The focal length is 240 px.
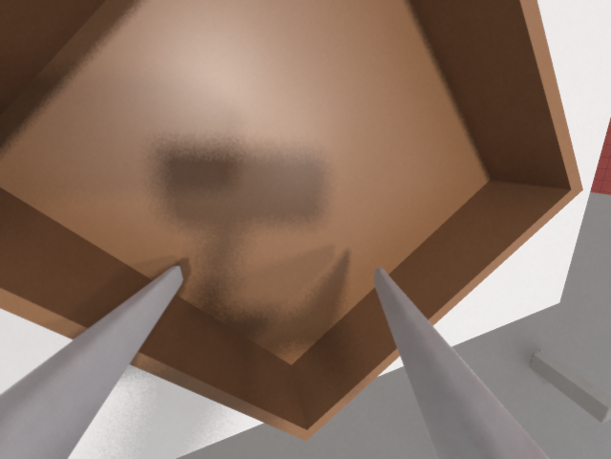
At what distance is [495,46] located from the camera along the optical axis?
82mm

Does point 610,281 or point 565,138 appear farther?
point 610,281

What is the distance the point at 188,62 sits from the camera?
3.18 inches

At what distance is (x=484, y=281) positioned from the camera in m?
0.16

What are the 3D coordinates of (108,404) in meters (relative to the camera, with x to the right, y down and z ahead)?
(-0.097, 0.086, 0.119)

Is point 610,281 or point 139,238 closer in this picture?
point 139,238

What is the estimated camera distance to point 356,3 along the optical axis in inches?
3.45

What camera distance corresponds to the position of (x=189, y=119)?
0.09 meters

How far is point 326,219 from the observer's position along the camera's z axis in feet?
0.37

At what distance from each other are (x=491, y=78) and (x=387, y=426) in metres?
1.88

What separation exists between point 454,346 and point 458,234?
62.51 inches

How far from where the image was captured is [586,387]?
1374 mm

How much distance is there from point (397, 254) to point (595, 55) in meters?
0.14

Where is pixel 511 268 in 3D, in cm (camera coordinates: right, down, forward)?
(13.9, 2.6, 16.4)

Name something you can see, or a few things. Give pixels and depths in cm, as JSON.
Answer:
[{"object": "tray", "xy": [271, 177], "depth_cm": 10.0}]

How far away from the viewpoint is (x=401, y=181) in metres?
0.12

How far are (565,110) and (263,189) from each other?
169mm

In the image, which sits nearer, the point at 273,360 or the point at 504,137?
the point at 504,137
